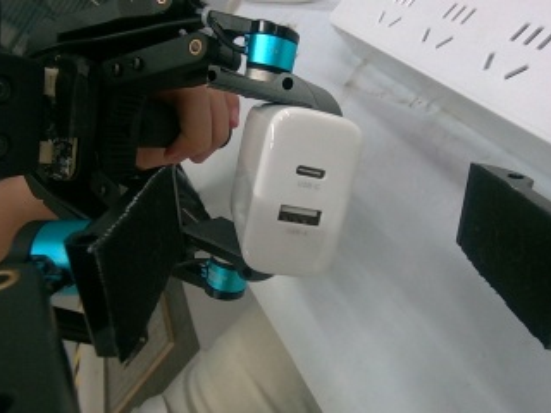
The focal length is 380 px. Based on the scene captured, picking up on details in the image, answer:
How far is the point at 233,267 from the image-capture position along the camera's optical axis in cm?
13.0

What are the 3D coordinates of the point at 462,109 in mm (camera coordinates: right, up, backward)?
(81, 42, -159)

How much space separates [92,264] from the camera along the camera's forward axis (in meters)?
0.070

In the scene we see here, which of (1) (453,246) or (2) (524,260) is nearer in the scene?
(2) (524,260)

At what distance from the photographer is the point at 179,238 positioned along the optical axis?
0.113 metres

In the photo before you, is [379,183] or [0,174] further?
[379,183]

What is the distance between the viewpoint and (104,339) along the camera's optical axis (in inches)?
2.94

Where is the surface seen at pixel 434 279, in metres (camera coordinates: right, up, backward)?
(0.066, -0.030, -0.151)

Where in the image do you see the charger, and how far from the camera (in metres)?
[297,202], 0.103 metres

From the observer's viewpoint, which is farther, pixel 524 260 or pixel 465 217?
pixel 465 217

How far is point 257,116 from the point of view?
0.368ft

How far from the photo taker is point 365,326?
16.5cm

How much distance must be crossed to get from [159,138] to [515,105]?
0.519 feet

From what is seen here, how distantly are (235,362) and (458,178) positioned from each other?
31.0 centimetres

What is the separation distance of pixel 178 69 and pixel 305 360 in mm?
139

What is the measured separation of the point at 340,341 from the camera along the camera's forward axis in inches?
6.72

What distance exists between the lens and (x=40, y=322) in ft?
0.192

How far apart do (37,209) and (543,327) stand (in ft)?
0.913

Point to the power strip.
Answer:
(510,78)
